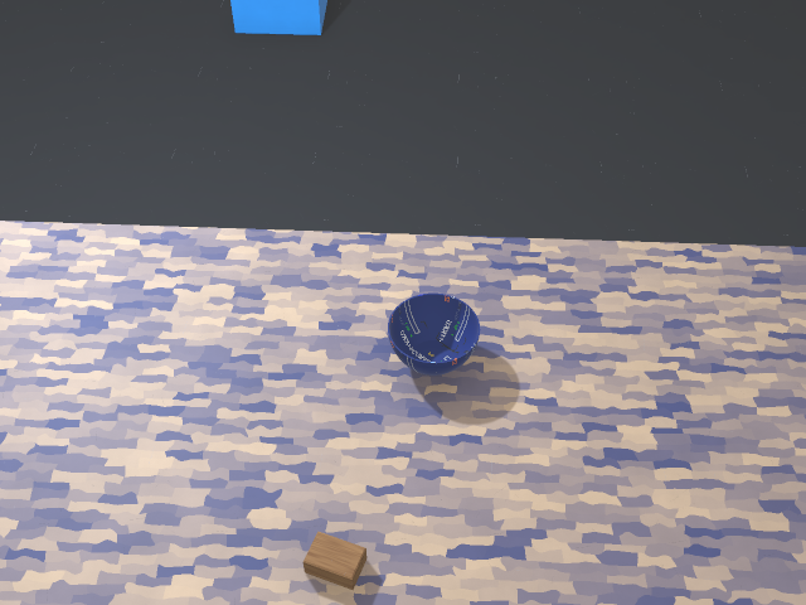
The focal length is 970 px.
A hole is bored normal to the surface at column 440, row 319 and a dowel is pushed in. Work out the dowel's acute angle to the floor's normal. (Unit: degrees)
59°
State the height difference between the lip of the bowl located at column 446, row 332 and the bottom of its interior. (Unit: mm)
48 mm
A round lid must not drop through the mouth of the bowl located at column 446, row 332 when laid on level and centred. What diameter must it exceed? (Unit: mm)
91 mm
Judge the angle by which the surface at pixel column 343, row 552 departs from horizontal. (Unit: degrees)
0°
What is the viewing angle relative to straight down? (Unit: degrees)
42°
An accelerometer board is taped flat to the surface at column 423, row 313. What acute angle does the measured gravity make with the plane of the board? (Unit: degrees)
24°
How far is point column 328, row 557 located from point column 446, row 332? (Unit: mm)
290 mm
